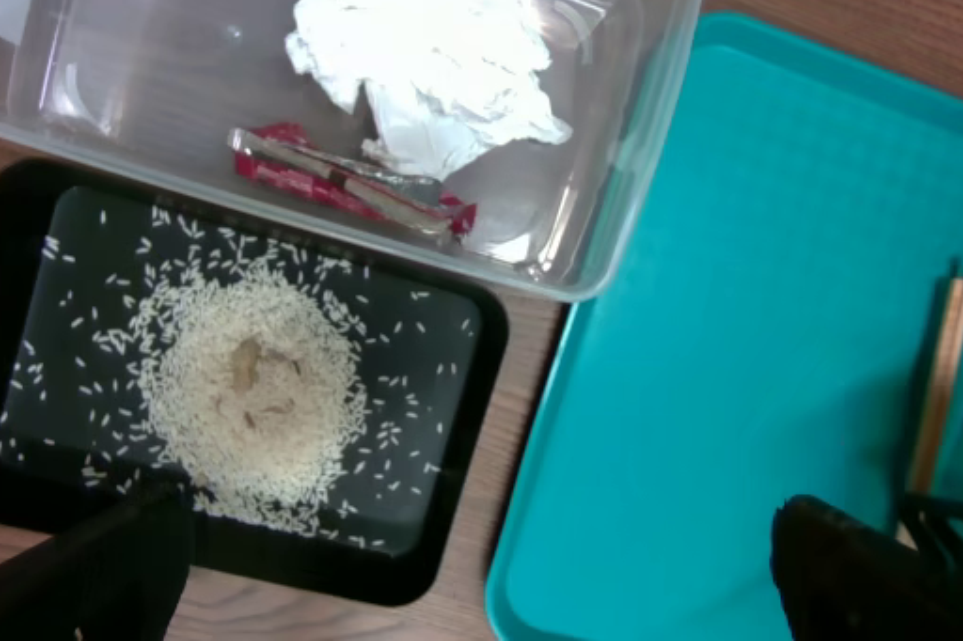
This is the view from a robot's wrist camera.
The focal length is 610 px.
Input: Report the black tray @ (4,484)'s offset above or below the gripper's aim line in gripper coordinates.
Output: Down: 0.170 meters.
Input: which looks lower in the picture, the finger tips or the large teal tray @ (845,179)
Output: The finger tips.
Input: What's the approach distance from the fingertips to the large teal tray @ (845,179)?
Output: About 0.314 meters.
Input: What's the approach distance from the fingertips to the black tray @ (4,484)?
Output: About 0.191 meters.
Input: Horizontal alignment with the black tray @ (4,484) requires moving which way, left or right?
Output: Left.
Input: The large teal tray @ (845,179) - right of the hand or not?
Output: Yes.
